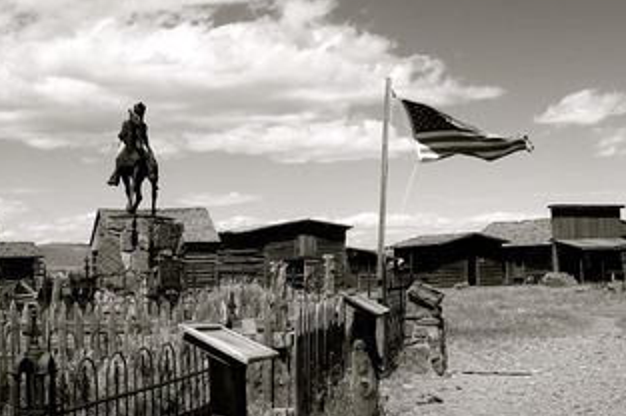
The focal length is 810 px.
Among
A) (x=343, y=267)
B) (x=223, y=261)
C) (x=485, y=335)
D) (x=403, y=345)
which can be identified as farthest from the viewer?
(x=223, y=261)

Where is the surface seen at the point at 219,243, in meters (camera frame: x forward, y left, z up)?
(49.39, 5.55, -2.12)

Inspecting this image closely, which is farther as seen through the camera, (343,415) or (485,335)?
(485,335)

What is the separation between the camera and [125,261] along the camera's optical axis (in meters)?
15.3

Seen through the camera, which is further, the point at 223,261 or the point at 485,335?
the point at 223,261

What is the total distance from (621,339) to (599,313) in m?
10.3

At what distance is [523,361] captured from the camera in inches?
635

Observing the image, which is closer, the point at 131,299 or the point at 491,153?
the point at 131,299

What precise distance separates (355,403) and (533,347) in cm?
974

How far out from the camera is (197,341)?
241 inches

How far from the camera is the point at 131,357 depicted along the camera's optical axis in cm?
1079

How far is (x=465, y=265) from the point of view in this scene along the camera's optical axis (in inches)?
2055

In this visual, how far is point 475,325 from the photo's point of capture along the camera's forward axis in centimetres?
2330

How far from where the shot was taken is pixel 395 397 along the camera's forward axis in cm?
1218

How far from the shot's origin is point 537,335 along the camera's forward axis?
20956 millimetres

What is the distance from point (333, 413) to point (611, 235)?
168 ft

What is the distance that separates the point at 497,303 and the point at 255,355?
29.3m

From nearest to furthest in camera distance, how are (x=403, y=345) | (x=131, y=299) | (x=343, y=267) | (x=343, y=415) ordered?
1. (x=343, y=415)
2. (x=131, y=299)
3. (x=403, y=345)
4. (x=343, y=267)

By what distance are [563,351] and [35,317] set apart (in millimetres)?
11546

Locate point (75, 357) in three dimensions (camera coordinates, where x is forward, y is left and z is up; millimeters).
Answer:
(11629, 3269, -2072)

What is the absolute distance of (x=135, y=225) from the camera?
50.2 ft

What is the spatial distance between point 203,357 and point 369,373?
91.1 inches

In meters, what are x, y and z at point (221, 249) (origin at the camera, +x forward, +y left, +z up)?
(50.34, 5.53, -2.53)
